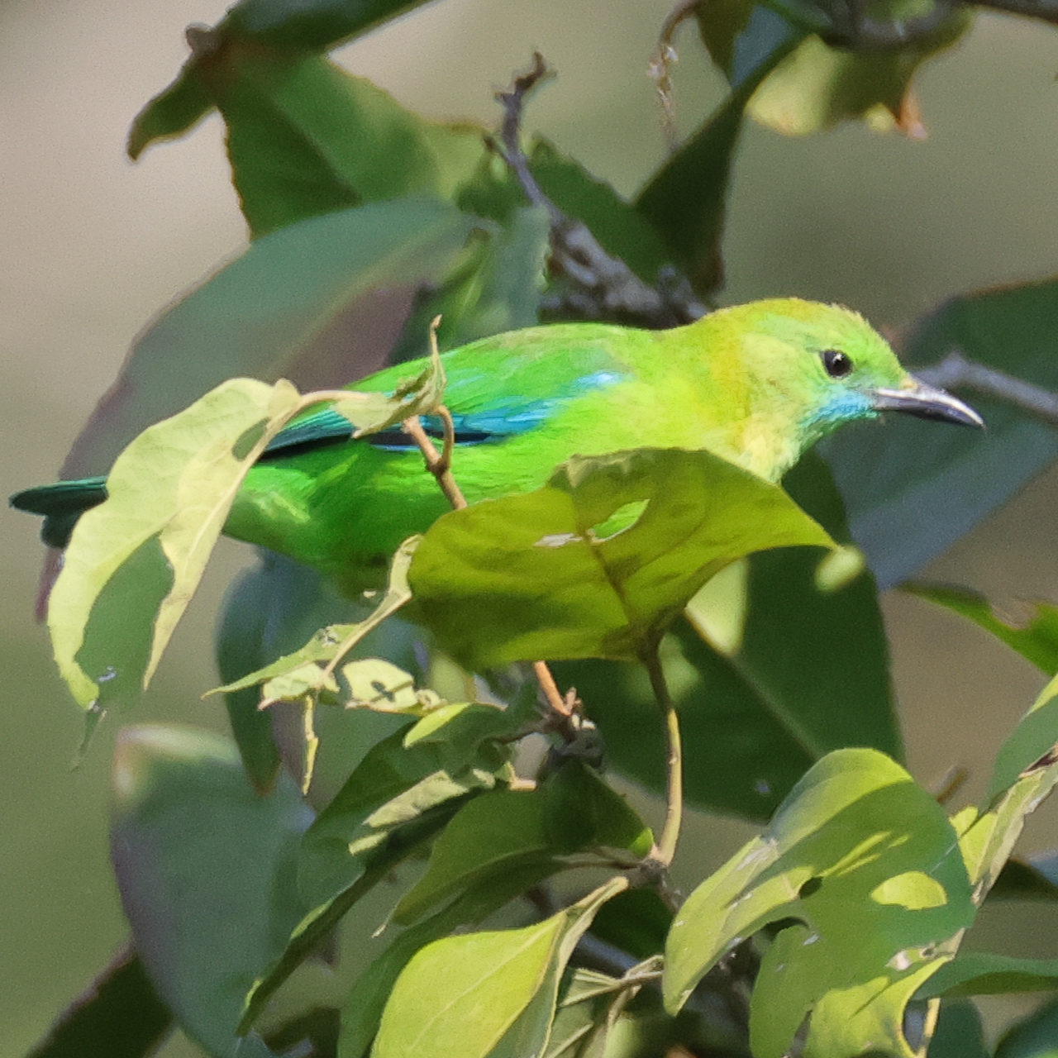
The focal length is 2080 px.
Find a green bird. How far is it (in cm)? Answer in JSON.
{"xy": [559, 417], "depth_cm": 41.5}
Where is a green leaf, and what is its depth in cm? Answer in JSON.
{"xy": [282, 316], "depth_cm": 38.1}
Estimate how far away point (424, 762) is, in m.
0.316
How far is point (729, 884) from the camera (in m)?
0.287
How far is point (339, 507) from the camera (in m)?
0.409
